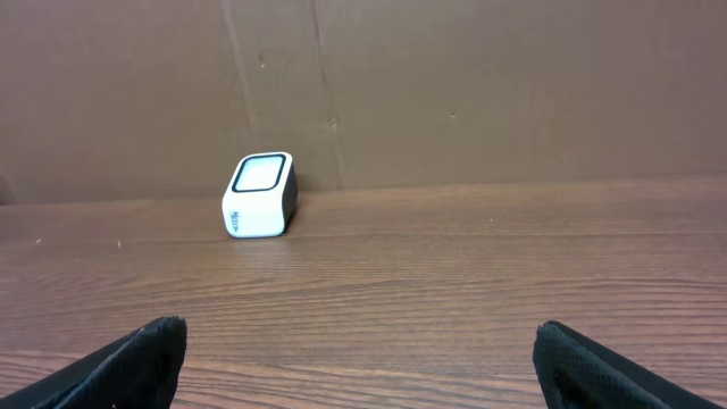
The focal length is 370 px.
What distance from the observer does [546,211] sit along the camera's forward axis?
510 mm

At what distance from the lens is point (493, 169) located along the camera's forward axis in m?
0.605

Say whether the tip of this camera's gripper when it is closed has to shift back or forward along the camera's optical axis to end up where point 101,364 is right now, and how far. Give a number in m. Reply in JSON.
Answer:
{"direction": "back", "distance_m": 0.027}

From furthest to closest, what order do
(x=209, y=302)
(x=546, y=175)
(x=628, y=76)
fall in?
(x=546, y=175)
(x=628, y=76)
(x=209, y=302)

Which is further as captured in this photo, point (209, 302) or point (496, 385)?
point (209, 302)

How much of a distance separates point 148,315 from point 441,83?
0.498 meters

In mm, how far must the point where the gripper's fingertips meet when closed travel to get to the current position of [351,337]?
264

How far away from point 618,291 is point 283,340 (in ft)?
1.078

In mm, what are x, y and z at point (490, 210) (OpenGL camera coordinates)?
(188, -11, -532)

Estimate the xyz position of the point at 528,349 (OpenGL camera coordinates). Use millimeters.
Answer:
(142, -123, -308)

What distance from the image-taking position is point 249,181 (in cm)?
54.6

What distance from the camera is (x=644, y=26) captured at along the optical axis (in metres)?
0.488

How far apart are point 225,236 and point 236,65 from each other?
28.1 cm

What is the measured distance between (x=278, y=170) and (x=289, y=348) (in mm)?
287

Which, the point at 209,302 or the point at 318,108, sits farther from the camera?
the point at 318,108

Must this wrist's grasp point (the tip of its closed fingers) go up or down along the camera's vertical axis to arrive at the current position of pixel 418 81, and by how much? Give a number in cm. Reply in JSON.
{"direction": "up", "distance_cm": 22.2}

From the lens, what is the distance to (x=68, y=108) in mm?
693

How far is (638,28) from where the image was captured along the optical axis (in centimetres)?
49.0

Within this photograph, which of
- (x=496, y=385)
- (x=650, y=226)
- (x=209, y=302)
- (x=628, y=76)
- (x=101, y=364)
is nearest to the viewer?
(x=101, y=364)

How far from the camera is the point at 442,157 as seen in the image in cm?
61.1

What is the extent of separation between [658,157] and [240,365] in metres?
0.641

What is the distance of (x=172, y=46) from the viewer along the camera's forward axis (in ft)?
1.989

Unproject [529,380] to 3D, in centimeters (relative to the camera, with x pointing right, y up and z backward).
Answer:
(13.1, -13.7, -28.2)

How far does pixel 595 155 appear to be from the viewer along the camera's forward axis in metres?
0.568

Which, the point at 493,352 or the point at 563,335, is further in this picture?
the point at 493,352

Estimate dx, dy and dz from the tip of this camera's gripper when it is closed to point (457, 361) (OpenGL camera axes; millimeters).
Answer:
(81, -97, -210)

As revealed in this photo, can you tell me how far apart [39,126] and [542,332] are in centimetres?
94.7
